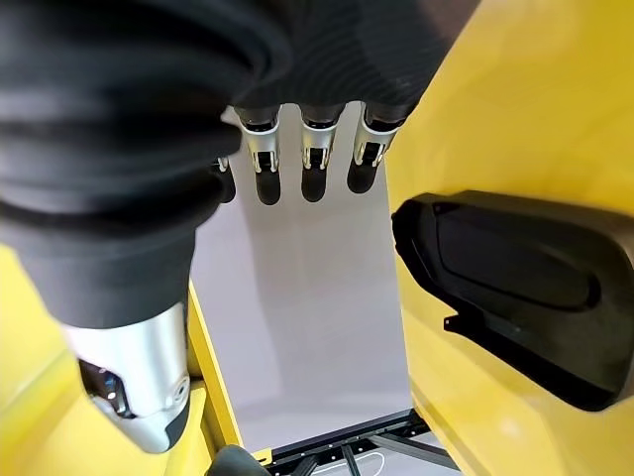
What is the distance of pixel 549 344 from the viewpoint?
0.218 m

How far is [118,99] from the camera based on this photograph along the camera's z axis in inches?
1.83

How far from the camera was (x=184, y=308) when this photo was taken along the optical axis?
0.077 metres

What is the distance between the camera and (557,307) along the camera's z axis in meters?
0.204

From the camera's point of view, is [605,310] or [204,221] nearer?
[204,221]

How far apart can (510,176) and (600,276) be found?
3.62 inches

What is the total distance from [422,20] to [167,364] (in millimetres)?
99

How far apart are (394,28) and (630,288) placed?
0.601ft

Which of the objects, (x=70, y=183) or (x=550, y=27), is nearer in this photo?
(x=70, y=183)

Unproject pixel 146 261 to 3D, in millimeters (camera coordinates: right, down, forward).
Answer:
(-30, 2, 60)

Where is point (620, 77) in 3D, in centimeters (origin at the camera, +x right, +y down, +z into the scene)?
(15.7, -8.6, 15.0)

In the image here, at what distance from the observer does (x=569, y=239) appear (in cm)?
18.1

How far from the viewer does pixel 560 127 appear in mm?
187

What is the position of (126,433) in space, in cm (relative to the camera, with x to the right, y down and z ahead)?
(-4.6, 4.7, 8.1)

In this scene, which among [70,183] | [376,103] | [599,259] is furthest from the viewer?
[599,259]

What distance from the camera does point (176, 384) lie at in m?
0.080

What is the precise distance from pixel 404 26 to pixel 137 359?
0.315ft

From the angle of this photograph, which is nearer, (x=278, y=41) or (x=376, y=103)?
(x=278, y=41)

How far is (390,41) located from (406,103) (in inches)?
1.18

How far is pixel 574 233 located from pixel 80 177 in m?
0.229

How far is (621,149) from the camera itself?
159mm

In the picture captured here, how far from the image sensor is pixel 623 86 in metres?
0.150

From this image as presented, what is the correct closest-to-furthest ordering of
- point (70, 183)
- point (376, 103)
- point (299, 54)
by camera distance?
1. point (70, 183)
2. point (299, 54)
3. point (376, 103)
